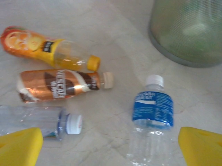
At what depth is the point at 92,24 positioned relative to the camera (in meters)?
0.368

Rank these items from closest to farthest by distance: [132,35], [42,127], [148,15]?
1. [42,127]
2. [132,35]
3. [148,15]

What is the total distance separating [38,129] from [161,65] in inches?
11.24

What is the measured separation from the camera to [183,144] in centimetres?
8.8

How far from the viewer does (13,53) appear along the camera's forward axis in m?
0.282

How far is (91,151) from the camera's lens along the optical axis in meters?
0.229

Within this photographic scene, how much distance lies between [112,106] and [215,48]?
0.233m

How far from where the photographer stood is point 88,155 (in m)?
0.226

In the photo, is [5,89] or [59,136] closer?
[59,136]

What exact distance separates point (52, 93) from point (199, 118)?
27.2 centimetres

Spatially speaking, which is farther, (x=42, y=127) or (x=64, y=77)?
(x=64, y=77)

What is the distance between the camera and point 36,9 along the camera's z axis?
39.5 centimetres

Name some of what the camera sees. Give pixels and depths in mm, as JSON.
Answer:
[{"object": "blue bottle", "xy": [152, 110], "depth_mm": 197}]

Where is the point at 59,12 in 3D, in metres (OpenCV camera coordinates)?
(-0.143, -0.205, 0.389)

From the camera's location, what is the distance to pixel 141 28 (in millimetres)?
362

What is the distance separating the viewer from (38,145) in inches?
3.49

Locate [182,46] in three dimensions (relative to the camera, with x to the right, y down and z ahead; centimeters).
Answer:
(15.4, -7.8, 28.3)

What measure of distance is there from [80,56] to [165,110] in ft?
0.581
